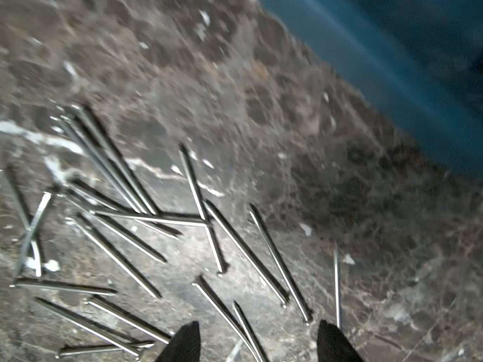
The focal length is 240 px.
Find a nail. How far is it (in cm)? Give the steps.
Location: (259, 223)
Edges: (250, 203), (310, 322)
Size in pixels = √((310 − 250)² + (322 − 203)²) = 133 px
True size ≈ 7.5 cm
Distance = focal length × true size / size in pixels = 240 × 7.5 / 133 = 13.5 cm
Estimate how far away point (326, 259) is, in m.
0.134
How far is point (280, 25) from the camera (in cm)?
11.4
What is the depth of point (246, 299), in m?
0.146
